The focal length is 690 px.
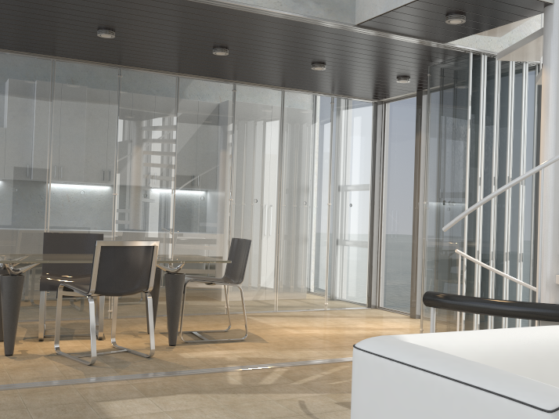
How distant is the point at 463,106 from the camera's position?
6.23 m

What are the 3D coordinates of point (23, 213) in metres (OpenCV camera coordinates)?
(-2.57, 0.04, 7.04)

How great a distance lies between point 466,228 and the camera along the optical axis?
615cm

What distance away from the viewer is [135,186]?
754cm

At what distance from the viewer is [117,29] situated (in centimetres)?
596

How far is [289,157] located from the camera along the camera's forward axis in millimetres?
8429

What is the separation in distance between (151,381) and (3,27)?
11.1ft

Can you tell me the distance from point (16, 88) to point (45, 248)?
1.69m

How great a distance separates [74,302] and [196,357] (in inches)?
89.5

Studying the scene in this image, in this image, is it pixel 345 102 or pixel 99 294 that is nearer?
pixel 99 294

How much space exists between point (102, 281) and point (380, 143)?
4819 millimetres

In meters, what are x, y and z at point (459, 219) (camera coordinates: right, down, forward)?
(1.12, 0.06, 4.32)

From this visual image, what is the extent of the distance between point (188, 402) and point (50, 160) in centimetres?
384

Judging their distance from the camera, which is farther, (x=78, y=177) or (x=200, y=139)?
(x=200, y=139)

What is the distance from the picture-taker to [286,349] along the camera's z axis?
19.6ft

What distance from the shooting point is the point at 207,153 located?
7.93m

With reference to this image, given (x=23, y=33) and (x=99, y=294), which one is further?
(x=23, y=33)

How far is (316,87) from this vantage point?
821cm

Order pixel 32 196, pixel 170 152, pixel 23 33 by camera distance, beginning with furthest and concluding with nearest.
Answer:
pixel 170 152, pixel 32 196, pixel 23 33

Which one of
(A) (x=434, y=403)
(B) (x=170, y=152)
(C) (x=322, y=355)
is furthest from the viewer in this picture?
(B) (x=170, y=152)

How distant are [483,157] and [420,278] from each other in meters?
2.32

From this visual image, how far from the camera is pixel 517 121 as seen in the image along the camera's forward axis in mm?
6511

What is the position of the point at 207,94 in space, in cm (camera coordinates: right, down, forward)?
(-81, -131, 792)
